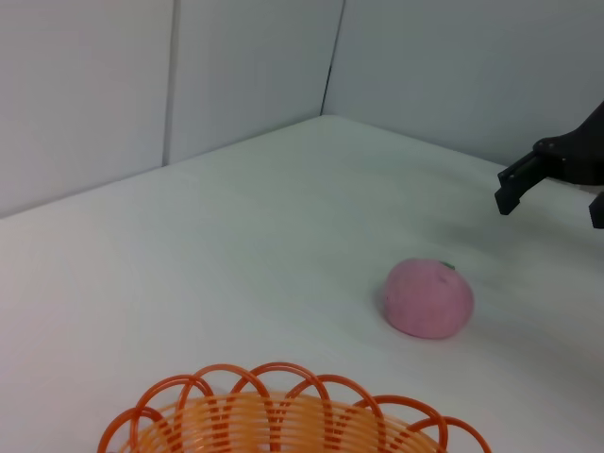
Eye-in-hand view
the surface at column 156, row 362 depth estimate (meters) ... 0.339
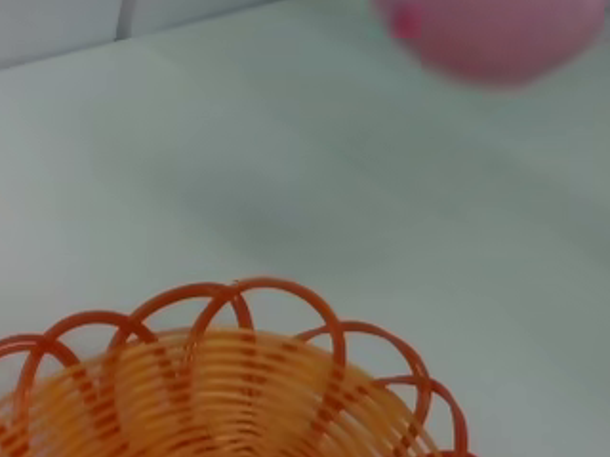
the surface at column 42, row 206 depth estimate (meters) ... 0.434
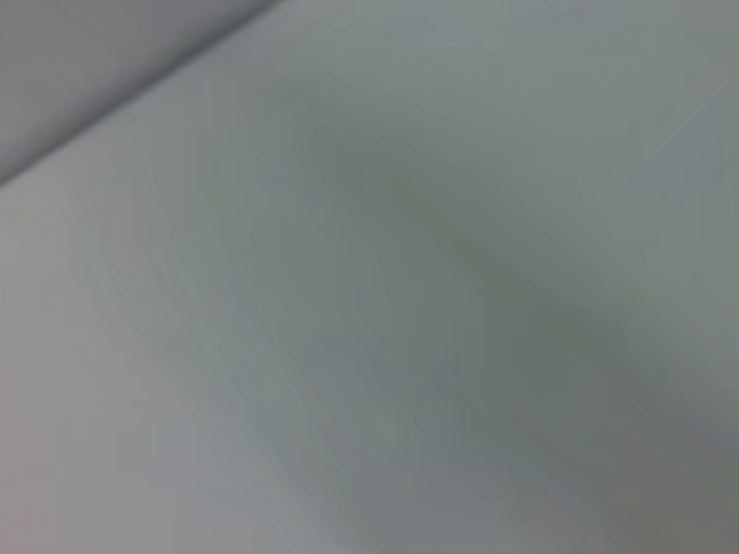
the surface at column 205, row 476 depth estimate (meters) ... 0.346
